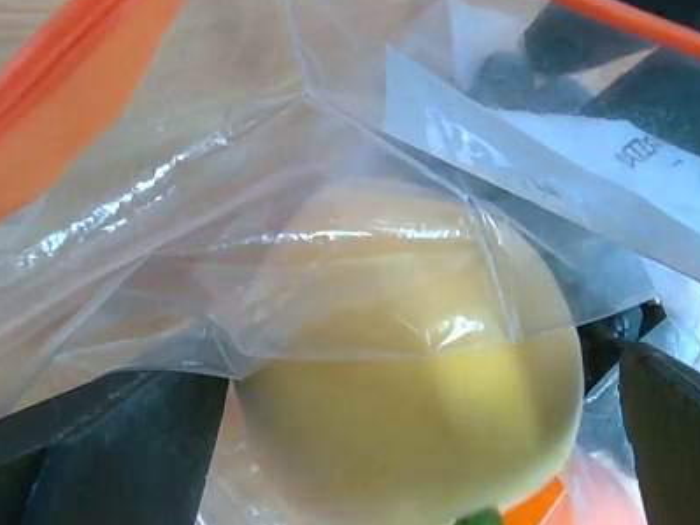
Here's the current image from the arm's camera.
Q: Distance of the spot at pixel (572, 39) from camera < 31 cm?
1) Yes
2) No
A: 1
Q: From the camera's point of view, is the spot at pixel (351, 132) or the spot at pixel (335, 315) farther away?
1) the spot at pixel (351, 132)
2) the spot at pixel (335, 315)
A: 1
Q: Find the depth of the spot at pixel (2, 432).
1) 9.2 cm
2) 4.8 cm
A: 1
Q: nearer the camera? the spot at pixel (32, 283) or the spot at pixel (357, 160)
1) the spot at pixel (357, 160)
2) the spot at pixel (32, 283)
A: 2
Q: How long would a straight line from the spot at pixel (32, 283) to the spot at pixel (351, 132) be?
1) 15.5 cm
2) 9.1 cm
A: 2
Q: Estimate the distance between the camera and the spot at pixel (142, 366).
1) 7.3 cm
2) 12.3 cm
A: 2
Q: How far is it from the spot at pixel (572, 39) over to the spot at pixel (142, 366)?
1) 5.0 cm
2) 10.1 cm
A: 2
